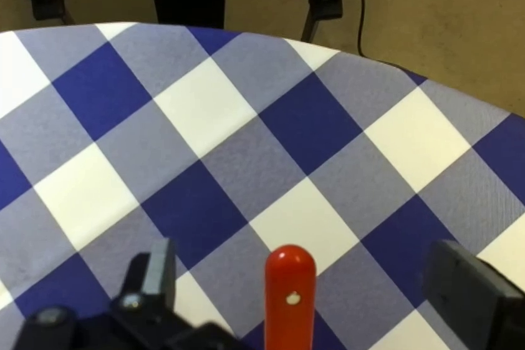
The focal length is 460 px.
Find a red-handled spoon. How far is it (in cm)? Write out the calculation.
Position in the image: (290, 309)
Edge pixels: (264, 303), (314, 304)
Span in the image = √((314 − 264)² + (304 − 303)²) = 50 px
Real span ≈ 1.7 cm
Depth = focal length × real span / span in the image = 460 × 1.7 / 50 = 15.6 cm
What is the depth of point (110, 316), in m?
0.112
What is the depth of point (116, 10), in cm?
107.8
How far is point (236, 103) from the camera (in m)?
0.255
